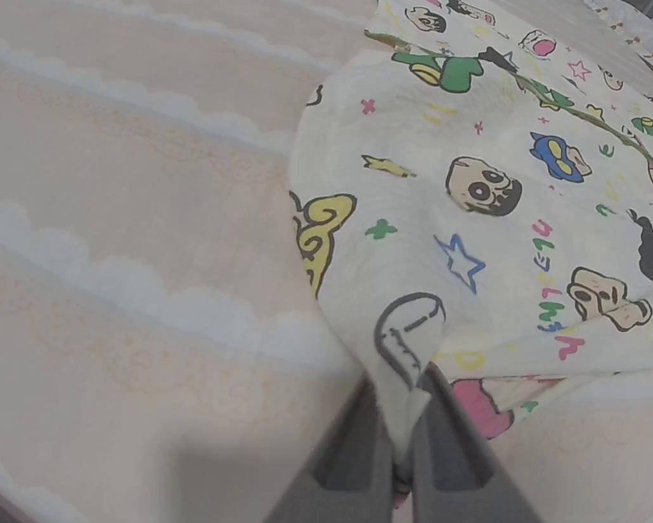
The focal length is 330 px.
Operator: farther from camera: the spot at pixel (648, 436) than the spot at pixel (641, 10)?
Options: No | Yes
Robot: No
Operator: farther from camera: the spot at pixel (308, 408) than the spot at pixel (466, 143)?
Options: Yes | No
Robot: No
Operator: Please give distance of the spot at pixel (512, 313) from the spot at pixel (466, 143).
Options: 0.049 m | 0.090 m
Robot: 0.090 m
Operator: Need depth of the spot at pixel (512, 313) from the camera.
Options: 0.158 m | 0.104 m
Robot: 0.104 m
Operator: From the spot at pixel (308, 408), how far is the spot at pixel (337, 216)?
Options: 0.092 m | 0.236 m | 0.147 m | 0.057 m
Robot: 0.057 m
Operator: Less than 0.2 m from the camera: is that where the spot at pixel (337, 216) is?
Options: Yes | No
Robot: Yes
